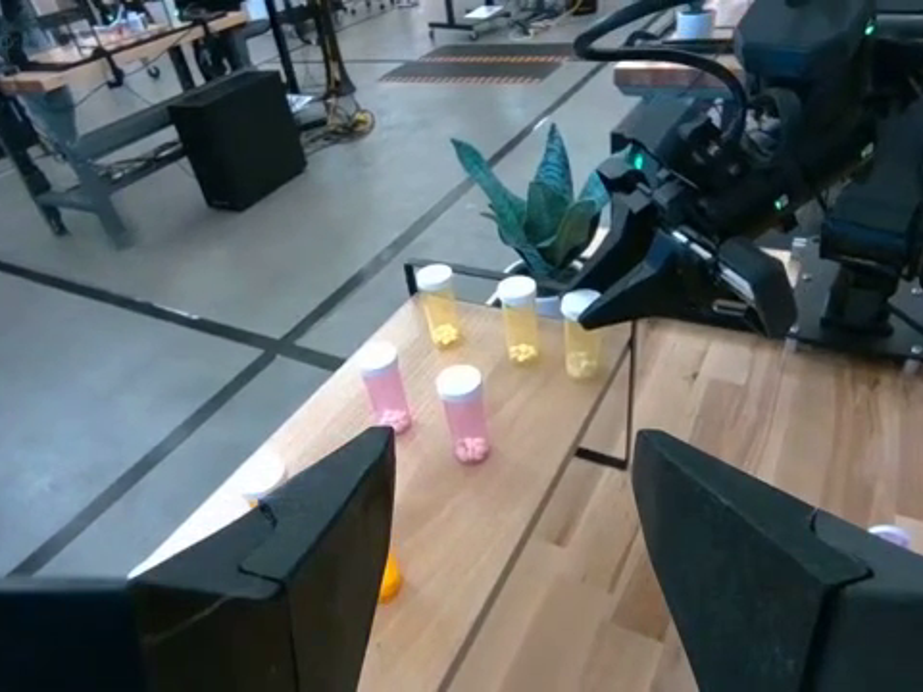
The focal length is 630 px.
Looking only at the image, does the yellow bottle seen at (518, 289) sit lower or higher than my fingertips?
Higher
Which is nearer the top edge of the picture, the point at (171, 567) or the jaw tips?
The jaw tips
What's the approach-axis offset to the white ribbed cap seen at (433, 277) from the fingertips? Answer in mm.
Around 361 mm
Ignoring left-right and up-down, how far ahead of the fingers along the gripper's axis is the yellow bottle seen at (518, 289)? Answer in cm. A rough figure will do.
Around 33 cm
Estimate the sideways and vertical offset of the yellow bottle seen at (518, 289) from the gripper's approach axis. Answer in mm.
Right: 23 mm, down: 54 mm
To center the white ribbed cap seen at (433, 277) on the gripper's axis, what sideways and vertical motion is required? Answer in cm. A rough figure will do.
Left: 4 cm, down: 5 cm
